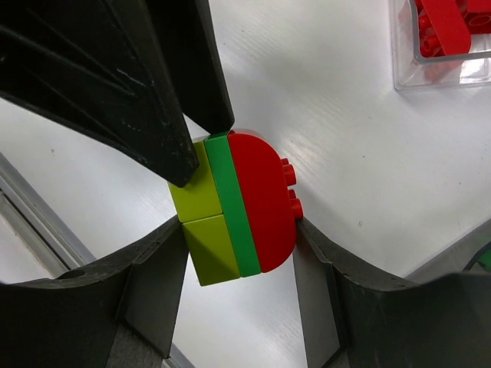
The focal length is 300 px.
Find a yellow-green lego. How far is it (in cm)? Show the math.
Location: (207, 235)
Edge pixels: (191, 256), (231, 245)
Apparent size = √((231 - 191)² + (256 - 245)²) = 41 px
True size ≈ 1.8 cm
Distance from the camera = focal length · true size / apparent size = 300 · 1.8 / 41 = 13.2 cm
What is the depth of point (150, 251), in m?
0.10
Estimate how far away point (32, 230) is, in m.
0.31
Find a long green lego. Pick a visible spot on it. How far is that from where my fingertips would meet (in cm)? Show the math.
Where the fingertips would meet: pixel (240, 220), depth ≈ 14.9 cm
Long green lego: pixel (217, 146), depth ≈ 12.1 cm
Ahead = object depth - fingertip depth = 12.1 - 14.9 = -2.8 cm
Right of the fingertips ≈ -0.8 cm
Down from the fingertips ≈ -3.3 cm
Total distance = √(ahead² + right² + down²) = √((-2.8)² + (-0.8)² + (-3.3)²) = 4.4 cm
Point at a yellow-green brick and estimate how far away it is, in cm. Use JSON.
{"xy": [196, 201], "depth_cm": 12.6}
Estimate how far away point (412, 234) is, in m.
0.23
